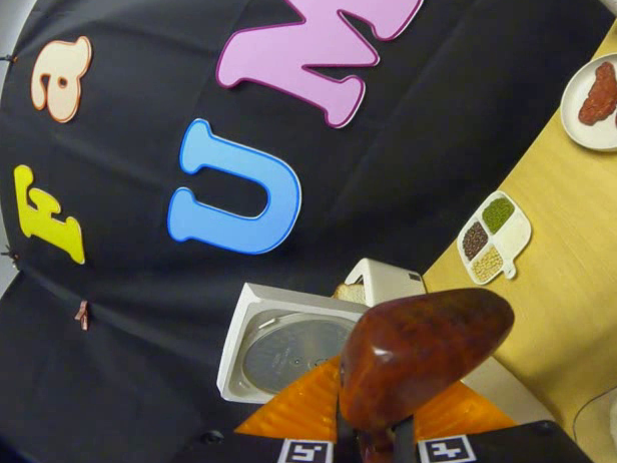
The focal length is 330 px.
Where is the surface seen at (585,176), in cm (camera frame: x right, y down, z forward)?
(41.9, -9.0, 35.0)

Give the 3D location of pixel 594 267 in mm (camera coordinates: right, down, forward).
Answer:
(379, 65, 304)

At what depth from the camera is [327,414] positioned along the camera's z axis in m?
0.094

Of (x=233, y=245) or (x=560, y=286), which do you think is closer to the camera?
(x=560, y=286)

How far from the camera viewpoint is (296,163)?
0.648 meters

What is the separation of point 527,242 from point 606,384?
0.976 ft

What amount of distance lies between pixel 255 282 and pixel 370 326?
80.2 centimetres

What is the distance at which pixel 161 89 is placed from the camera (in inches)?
22.13

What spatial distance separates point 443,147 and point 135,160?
2.270ft

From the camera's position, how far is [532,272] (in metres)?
0.419

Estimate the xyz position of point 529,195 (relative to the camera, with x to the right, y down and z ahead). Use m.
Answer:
(0.387, -0.068, 0.468)

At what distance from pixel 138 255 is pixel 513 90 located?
41.35 inches

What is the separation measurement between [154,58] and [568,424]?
0.995m

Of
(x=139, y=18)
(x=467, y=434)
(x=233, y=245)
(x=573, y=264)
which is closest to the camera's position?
(x=467, y=434)

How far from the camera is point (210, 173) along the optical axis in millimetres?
664

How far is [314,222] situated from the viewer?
740mm

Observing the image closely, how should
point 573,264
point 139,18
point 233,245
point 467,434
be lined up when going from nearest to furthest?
point 467,434, point 573,264, point 139,18, point 233,245

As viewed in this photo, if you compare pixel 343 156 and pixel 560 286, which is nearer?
pixel 560 286

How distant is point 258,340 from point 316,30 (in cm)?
56.7

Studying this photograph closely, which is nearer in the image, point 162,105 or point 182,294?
point 162,105

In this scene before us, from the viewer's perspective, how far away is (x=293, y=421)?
9.0 centimetres

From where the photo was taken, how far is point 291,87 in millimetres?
546

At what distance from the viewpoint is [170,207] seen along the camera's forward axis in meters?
0.714
